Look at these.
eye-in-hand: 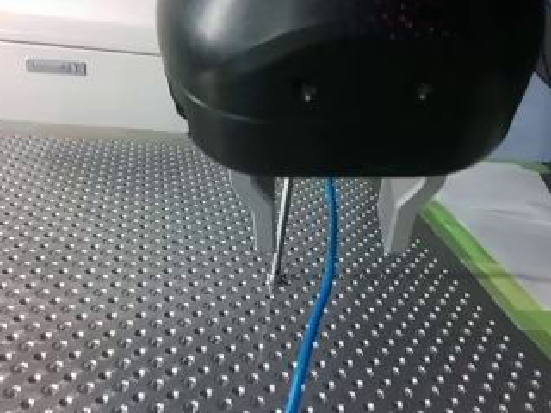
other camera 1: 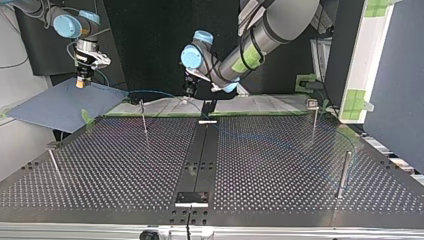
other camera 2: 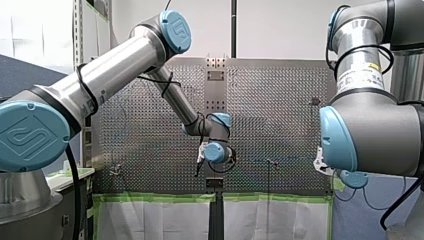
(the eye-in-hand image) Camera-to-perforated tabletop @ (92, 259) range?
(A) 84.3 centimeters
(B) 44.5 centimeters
(B) 44.5 centimeters

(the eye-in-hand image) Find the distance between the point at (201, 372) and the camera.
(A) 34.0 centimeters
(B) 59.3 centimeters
(A) 34.0 centimeters

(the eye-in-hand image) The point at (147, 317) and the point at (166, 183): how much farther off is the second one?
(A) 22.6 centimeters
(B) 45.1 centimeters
(A) 22.6 centimeters

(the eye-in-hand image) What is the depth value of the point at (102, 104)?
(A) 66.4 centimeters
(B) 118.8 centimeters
(B) 118.8 centimeters

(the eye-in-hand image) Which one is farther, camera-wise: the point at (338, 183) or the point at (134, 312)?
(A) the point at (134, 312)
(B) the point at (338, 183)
(B) the point at (338, 183)

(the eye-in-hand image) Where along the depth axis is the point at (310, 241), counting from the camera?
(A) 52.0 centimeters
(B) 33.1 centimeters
(A) 52.0 centimeters

